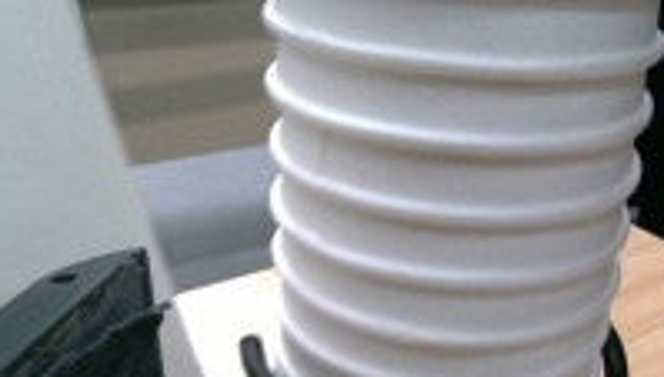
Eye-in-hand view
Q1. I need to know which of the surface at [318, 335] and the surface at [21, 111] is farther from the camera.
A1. surface at [318, 335]

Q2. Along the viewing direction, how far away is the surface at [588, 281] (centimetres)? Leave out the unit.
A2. 15.4

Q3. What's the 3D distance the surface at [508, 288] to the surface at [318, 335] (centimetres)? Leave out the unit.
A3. 4.7

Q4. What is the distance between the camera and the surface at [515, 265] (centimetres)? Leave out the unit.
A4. 14.3

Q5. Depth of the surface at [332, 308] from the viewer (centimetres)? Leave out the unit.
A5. 15.7

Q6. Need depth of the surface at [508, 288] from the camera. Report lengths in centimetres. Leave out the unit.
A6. 14.3

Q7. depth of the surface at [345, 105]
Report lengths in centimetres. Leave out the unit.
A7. 14.0

